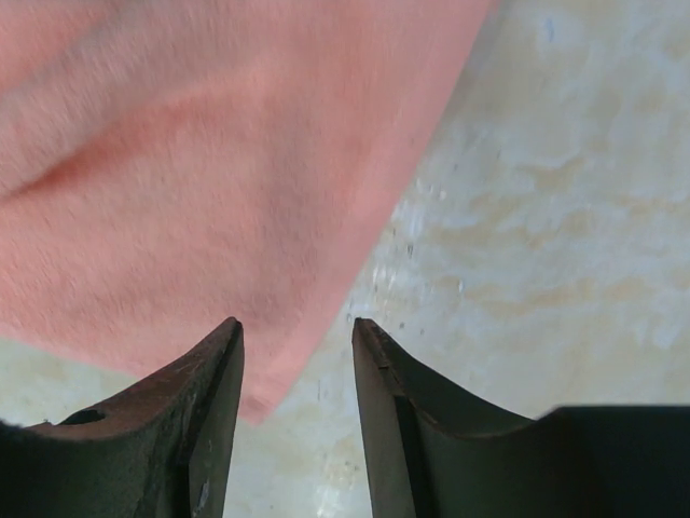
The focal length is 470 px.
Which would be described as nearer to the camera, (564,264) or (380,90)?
(380,90)

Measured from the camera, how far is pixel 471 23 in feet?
0.595

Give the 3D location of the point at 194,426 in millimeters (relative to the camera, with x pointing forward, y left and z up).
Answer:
(79, 26, -29)

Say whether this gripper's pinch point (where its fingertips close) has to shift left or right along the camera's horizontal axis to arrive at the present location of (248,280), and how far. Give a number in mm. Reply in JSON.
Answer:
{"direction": "left", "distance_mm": 28}

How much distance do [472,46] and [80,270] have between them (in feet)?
0.612

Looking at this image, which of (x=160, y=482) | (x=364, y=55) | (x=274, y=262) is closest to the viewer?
(x=160, y=482)

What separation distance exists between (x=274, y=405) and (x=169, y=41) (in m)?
0.165

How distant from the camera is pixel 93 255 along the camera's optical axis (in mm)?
193

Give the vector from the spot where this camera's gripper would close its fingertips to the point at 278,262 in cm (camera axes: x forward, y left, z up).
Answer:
(5.4, 1.5, 2.0)

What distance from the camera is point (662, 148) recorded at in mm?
203

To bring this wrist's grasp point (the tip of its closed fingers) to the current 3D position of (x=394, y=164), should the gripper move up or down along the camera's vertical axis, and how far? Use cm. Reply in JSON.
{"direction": "up", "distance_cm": 6.0}

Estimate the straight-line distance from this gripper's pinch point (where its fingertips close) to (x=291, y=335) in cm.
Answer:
6.7

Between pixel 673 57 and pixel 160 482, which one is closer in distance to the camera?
pixel 160 482

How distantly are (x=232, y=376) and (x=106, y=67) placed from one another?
0.133 meters

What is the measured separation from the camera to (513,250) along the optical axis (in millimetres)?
211

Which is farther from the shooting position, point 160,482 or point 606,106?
point 606,106

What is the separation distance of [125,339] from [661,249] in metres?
0.246

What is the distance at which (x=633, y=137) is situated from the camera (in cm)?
20.1

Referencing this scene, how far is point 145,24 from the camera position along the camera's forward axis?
6.68 inches

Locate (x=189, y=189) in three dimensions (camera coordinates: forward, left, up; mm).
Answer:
(189, 65, 29)

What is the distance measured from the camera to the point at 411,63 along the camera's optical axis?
18.3cm

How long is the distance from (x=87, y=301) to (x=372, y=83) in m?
0.153

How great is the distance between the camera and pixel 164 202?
0.190 meters

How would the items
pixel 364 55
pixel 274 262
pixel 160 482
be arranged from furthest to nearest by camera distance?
1. pixel 274 262
2. pixel 364 55
3. pixel 160 482

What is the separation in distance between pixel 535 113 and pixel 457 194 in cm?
4.4

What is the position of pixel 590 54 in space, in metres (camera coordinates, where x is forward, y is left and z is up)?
(0.189, -0.096, 0.080)

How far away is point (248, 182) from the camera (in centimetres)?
19.1
